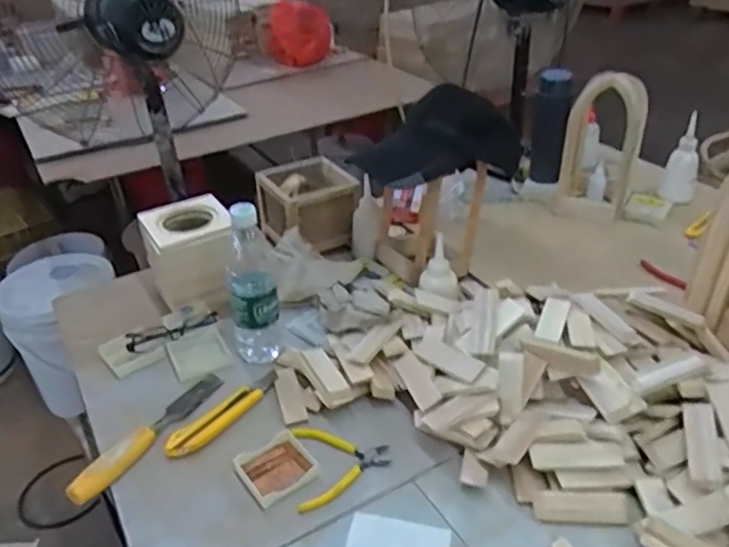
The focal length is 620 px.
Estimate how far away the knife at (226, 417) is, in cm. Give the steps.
Edges: (164, 451), (276, 377)
True size across the line of sight ≈ 16.8 cm
Size in the image = √((276 − 164)² + (451 − 377)²) = 134 px
Distance = focal length × true size / size in the image = 620 × 16.8 / 134 = 77.7 cm
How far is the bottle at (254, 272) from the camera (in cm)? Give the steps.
Edges: (240, 201), (264, 364)
True size across the line of sight ≈ 22.3 cm
Size in the image = √((264 − 240)² + (364 − 201)²) = 165 px
Distance = focal length × true size / size in the image = 620 × 22.3 / 165 = 83.8 cm
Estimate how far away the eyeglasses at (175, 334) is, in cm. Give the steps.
Edges: (125, 345), (217, 321)
True size across the line of sight ≈ 14.0 cm
Size in the image = √((217 − 125)² + (345 − 321)²) = 95 px
Distance = focal length × true size / size in the image = 620 × 14.0 / 95 = 91.4 cm
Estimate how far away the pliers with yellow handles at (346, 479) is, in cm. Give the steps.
Edges: (297, 511), (388, 445)
True size across the line of sight ≈ 13.0 cm
Size in the image = √((388 − 297)² + (511 − 445)²) = 112 px
Distance = focal length × true size / size in the image = 620 × 13.0 / 112 = 72.0 cm
